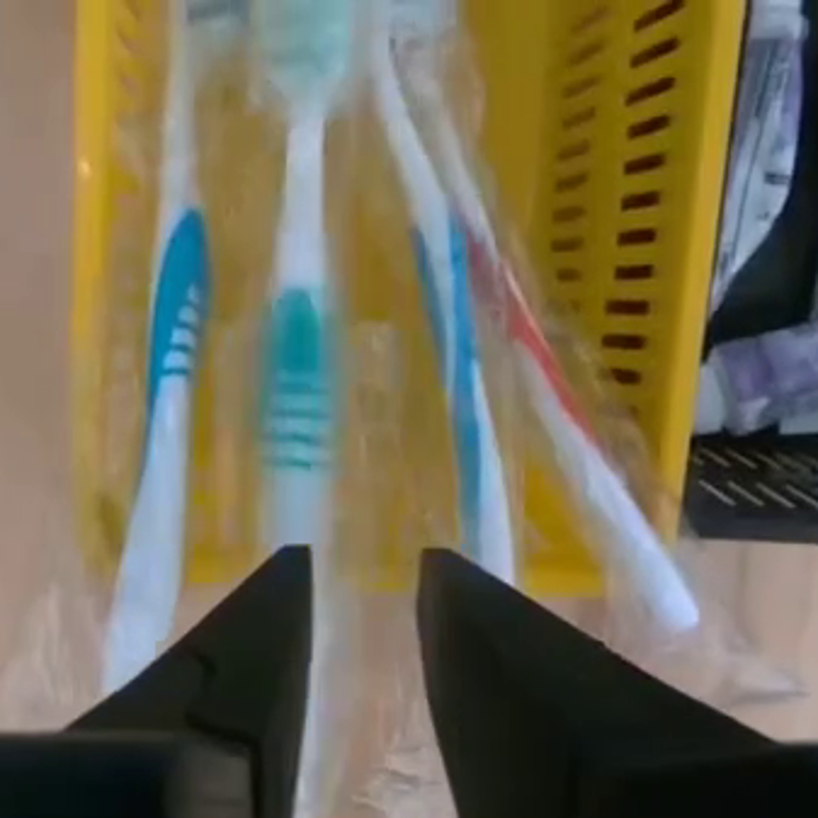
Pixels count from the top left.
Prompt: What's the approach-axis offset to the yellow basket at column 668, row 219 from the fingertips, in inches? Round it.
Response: Approx. 2 in

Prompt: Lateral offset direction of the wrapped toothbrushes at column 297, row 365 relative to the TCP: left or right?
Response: Left

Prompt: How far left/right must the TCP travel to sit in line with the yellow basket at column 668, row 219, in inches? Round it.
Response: Right 2 in

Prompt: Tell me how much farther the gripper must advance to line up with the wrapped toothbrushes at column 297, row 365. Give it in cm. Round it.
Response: Approx. 4 cm

